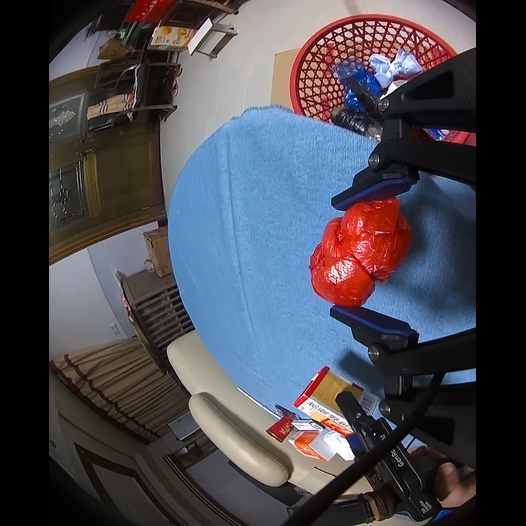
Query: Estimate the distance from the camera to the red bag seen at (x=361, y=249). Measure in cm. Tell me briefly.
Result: 9.2 cm or so.
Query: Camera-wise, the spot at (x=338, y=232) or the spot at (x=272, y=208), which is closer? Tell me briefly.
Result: The spot at (x=338, y=232).
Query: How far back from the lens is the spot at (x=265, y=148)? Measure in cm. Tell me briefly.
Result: Somewhere near 21.3 cm.
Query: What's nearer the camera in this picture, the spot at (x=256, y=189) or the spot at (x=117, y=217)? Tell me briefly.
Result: The closer one is the spot at (x=256, y=189).
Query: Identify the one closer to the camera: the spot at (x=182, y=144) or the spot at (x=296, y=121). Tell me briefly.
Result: The closer one is the spot at (x=296, y=121).
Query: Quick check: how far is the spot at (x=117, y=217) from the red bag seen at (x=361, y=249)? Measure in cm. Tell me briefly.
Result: It comes to 260.8 cm.
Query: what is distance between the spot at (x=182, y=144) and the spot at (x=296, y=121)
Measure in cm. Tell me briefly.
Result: Estimated: 184.0 cm.
